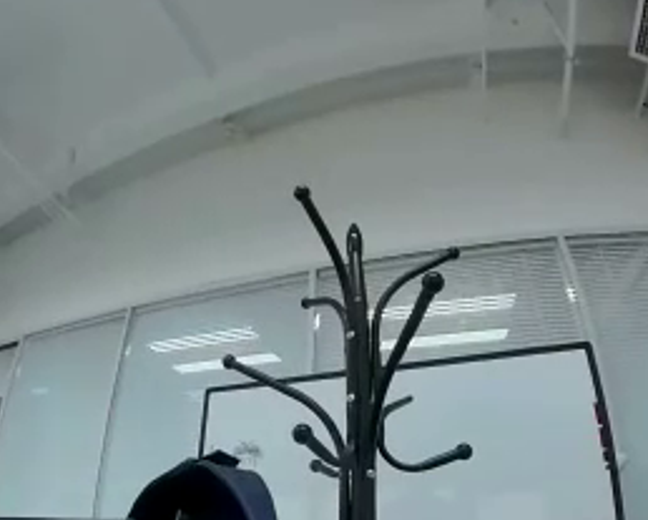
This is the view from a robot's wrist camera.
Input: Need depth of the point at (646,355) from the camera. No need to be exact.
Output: 1.1 m
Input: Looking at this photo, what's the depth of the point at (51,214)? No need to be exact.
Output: 2.7 m
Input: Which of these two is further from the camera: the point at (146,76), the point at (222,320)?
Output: the point at (146,76)
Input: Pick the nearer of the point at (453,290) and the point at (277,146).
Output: the point at (453,290)
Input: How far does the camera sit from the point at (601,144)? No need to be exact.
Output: 1.8 m
